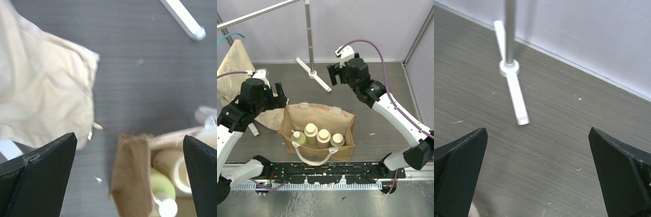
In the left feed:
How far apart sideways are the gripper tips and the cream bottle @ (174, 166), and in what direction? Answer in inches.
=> 3.0 inches right
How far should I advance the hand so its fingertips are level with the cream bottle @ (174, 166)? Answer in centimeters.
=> About 6.2 centimeters
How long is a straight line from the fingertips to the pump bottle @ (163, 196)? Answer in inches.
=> About 7.3 inches
